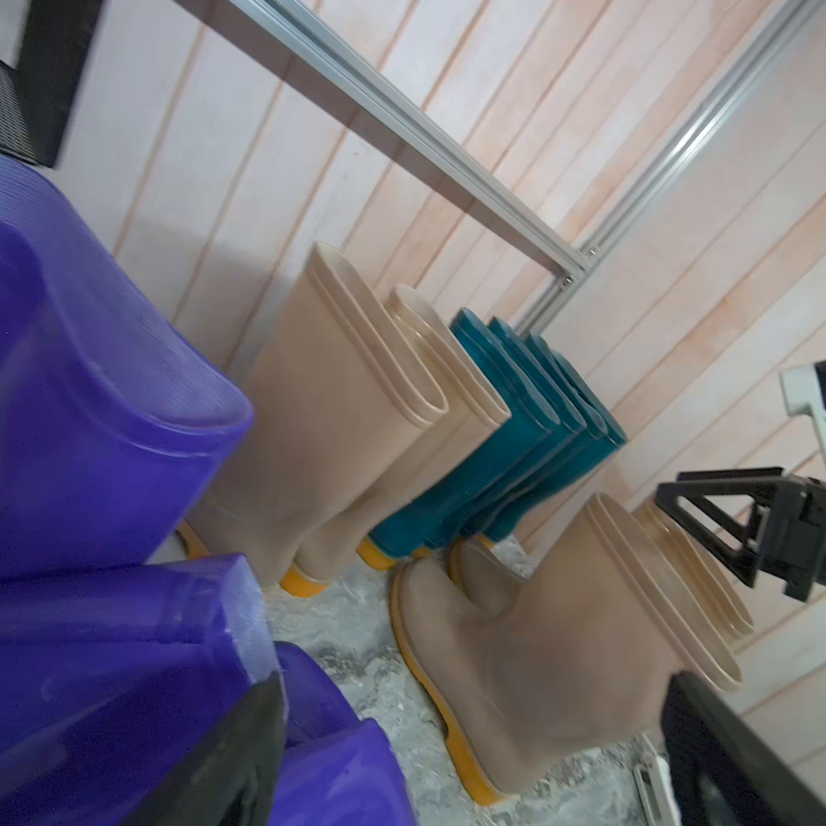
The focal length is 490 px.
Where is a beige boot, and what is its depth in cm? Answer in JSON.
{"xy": [542, 678], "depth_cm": 45.2}
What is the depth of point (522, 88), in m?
0.56
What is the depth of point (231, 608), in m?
0.22
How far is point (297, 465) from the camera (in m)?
0.36
